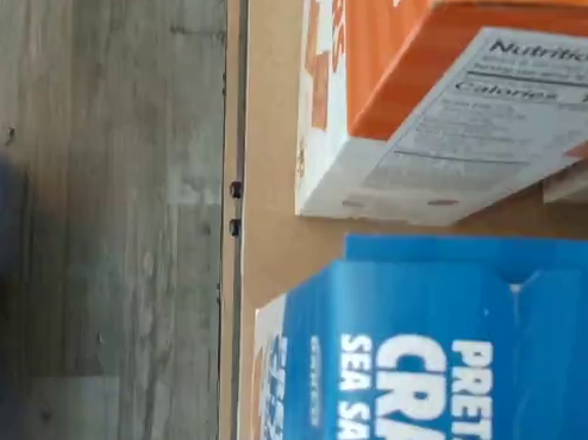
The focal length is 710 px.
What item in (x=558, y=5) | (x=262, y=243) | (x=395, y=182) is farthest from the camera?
(x=262, y=243)

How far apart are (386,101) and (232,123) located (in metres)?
0.852

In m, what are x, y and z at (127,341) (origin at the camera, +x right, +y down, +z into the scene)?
(-0.234, 0.172, 1.008)

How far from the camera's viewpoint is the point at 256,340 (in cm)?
29.9

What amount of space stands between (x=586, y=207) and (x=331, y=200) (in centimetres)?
13.2

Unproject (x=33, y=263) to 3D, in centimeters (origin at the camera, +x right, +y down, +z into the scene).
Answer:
(-36.6, 6.1, 101.1)

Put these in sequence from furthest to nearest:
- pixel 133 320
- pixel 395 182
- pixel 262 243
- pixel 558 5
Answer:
pixel 133 320 > pixel 262 243 > pixel 395 182 > pixel 558 5

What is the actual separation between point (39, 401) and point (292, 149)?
78.4 cm

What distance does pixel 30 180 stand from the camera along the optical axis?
3.381ft

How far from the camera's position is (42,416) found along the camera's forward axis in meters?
0.976

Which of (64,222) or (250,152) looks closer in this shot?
(250,152)

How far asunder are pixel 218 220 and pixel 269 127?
72.7 cm

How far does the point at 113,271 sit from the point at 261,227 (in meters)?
0.741

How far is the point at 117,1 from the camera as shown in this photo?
3.584ft

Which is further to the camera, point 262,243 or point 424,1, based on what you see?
point 262,243

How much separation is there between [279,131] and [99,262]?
745mm

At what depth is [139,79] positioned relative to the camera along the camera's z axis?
1076mm

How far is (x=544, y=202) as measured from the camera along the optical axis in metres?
0.340

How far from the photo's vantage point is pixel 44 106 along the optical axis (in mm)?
1051

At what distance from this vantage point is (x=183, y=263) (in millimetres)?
1037

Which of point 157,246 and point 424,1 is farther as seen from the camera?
point 157,246

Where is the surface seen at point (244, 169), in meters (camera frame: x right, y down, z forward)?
(-0.023, -0.023, 0.333)

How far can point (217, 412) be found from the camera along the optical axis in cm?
100.5
